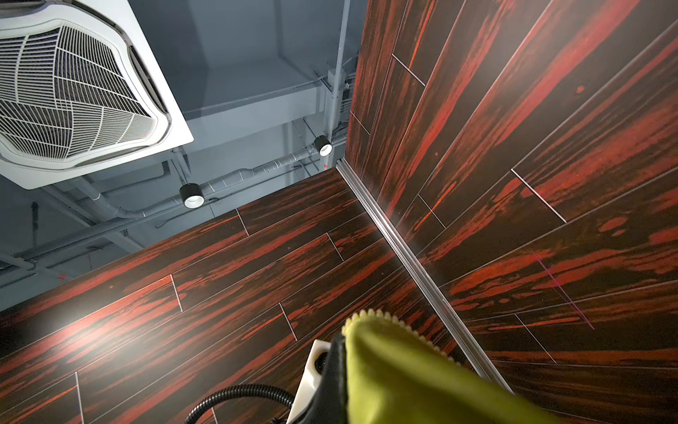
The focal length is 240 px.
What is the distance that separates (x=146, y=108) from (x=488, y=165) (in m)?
1.821

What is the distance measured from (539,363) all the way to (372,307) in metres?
0.410

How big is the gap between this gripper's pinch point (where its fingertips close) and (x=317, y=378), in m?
0.140

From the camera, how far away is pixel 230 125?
2240 mm

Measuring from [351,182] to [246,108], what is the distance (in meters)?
1.778

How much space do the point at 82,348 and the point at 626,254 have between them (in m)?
1.095

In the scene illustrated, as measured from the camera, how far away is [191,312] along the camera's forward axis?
649 mm

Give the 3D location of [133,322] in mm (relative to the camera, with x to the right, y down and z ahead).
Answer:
(-554, 276, 616)

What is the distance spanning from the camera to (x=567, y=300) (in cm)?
42.6

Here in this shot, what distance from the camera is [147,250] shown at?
703mm

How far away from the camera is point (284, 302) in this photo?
27.54 inches

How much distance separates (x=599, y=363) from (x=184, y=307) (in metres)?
0.930

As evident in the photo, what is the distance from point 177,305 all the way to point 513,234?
32.98 inches

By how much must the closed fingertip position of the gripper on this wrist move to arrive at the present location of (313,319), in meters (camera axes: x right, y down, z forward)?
(-0.094, 0.250, 0.597)

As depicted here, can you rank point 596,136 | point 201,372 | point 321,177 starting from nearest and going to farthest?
point 596,136 → point 201,372 → point 321,177

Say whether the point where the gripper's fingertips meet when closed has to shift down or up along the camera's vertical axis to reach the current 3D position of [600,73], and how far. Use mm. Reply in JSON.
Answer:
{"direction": "up", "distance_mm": 204}

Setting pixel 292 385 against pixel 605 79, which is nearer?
pixel 605 79

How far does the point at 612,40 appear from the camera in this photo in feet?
0.874

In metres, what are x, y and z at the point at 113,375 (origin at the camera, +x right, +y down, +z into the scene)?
(-0.553, 0.368, 0.562)

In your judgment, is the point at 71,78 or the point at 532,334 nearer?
the point at 532,334

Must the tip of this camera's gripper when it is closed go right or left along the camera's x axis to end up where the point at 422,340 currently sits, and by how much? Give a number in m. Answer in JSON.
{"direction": "right", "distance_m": 0.033}

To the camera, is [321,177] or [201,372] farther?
[321,177]

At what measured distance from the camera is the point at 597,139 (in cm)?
30.9

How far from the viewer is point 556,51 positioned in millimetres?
307

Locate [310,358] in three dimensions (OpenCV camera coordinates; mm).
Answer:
(-32, 128, 217)

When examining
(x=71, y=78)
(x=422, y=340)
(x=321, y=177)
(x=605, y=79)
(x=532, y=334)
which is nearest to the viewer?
(x=422, y=340)

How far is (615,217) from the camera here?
0.325m
